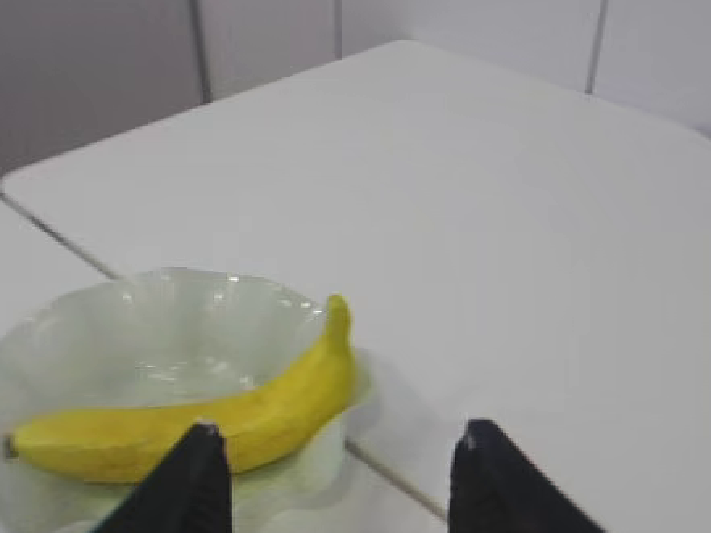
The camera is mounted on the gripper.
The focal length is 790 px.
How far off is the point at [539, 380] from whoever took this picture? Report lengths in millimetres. It's roughly 521mm from the lens.
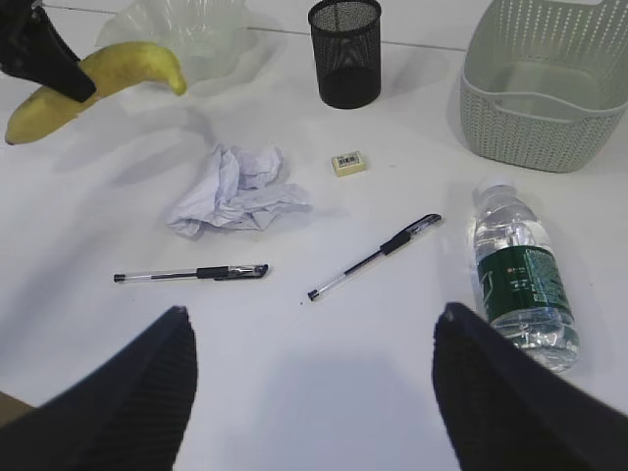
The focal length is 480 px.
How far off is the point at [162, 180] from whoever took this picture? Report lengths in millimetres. It's roughly 562mm from the lens.
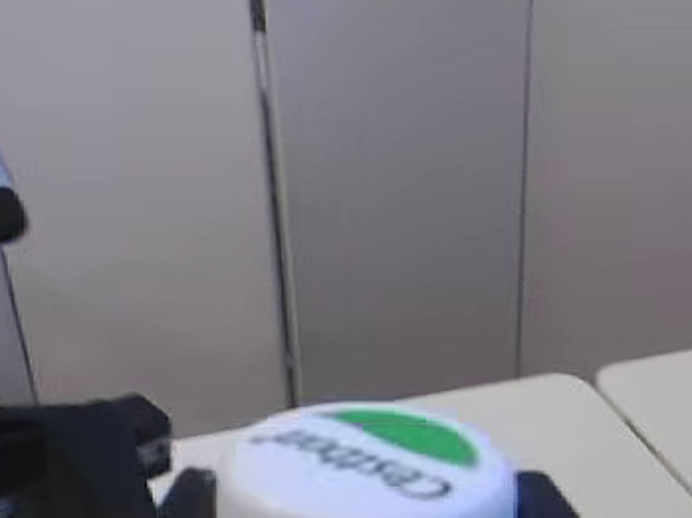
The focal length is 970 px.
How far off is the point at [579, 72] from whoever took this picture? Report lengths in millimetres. It's roughly 1555mm from the lens.
